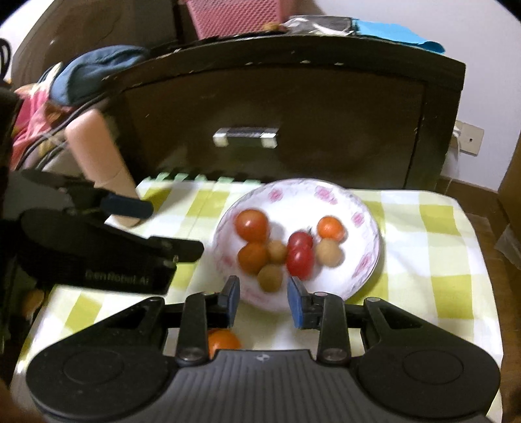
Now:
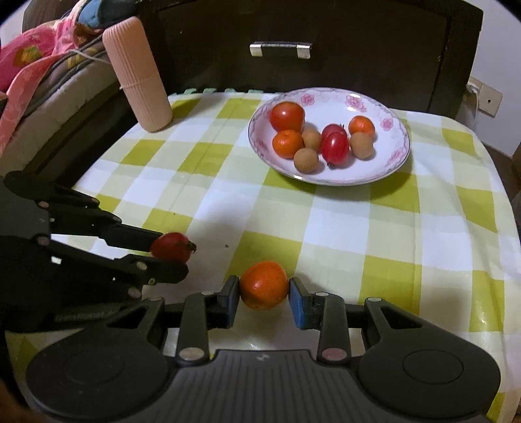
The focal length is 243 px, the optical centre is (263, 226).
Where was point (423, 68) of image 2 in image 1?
[399, 144]
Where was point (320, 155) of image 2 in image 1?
[285, 269]
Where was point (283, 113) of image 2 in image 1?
[247, 223]
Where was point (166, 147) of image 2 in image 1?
hidden
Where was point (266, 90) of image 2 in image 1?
[235, 177]
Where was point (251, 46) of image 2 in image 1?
[216, 136]
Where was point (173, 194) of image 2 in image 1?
hidden
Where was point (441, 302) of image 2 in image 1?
hidden
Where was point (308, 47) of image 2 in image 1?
[273, 136]
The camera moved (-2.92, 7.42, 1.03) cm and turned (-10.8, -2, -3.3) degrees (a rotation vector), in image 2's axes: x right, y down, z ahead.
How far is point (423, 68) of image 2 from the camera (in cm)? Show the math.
In image 1: (399, 144)
Lens distortion: too large to triangulate
Depth ≈ 22.0 cm
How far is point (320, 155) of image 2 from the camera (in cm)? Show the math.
In image 1: (285, 269)
Lens distortion: small
With the camera's turn undone = (285, 269) rotated by (10.8, 2, 3.3) degrees = (292, 224)
Shift in y = 224 − 155 = 69 px
Pixels from centre = 224 − 226 = -2 px
Depth = (focal length × move down − pixels from centre × move ahead) ÷ shift = (243 × 7.42 − (-2) × 1.03) ÷ 69 = (1803.06 − (-2.06)) ÷ 69 = 1805.12 ÷ 69 = 26.2 cm
